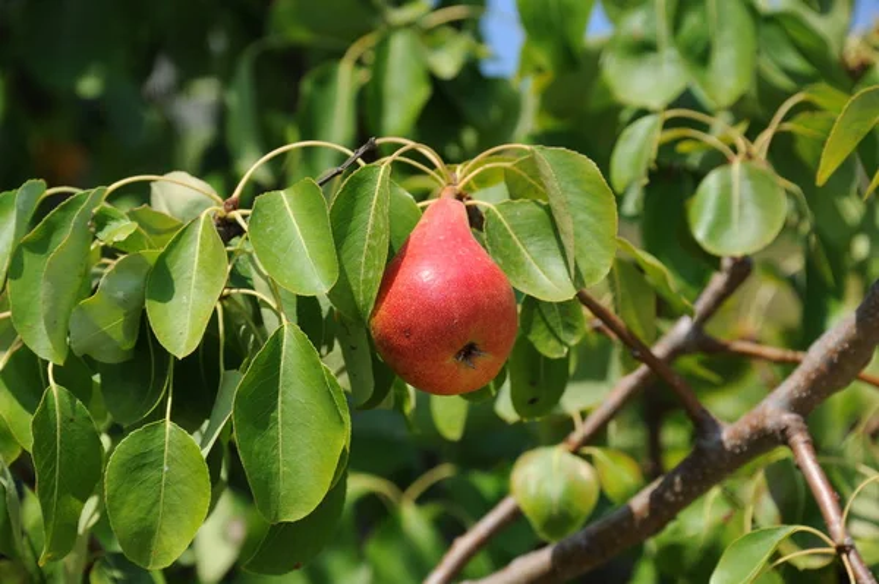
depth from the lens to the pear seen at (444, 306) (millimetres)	790
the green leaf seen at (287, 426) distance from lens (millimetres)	782
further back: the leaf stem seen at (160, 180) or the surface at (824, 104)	surface at (824, 104)
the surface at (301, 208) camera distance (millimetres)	810
